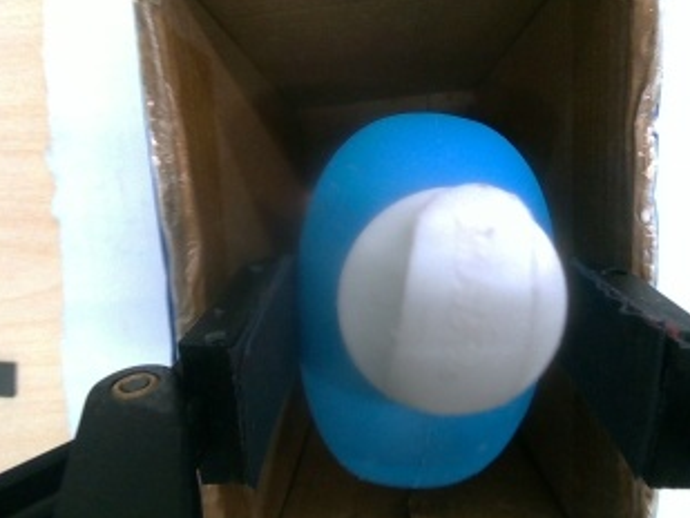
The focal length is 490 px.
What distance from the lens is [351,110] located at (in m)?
0.26

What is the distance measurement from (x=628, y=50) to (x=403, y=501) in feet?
0.45

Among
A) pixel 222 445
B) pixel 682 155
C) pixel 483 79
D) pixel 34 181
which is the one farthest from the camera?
pixel 34 181

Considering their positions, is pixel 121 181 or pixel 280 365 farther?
pixel 121 181

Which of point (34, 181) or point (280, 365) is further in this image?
point (34, 181)

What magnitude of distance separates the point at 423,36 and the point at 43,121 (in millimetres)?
235

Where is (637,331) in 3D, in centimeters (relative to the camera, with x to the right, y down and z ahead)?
(4.4, 1.1, 7.0)

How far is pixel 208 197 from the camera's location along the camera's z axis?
0.11m

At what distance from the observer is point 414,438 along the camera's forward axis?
10.7 cm

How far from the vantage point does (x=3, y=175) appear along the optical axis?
0.29m

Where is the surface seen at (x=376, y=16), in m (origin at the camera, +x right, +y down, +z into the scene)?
(0.009, -0.067, 0.133)

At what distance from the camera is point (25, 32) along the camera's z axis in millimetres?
282

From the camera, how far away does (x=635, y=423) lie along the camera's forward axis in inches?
2.83

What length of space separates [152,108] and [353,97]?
15.4 centimetres

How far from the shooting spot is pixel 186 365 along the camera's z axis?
69mm

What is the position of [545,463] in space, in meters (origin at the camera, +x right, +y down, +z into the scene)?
(0.063, 0.064, 0.146)

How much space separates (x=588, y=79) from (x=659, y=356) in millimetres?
74

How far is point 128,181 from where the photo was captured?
0.905ft

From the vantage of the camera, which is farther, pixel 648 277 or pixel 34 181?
pixel 34 181

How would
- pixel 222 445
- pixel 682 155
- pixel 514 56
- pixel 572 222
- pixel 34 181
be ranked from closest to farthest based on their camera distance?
pixel 222 445 → pixel 572 222 → pixel 514 56 → pixel 682 155 → pixel 34 181

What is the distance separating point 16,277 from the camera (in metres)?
0.30

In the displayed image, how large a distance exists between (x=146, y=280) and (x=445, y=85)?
19.2cm

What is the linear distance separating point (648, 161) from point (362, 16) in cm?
8.3
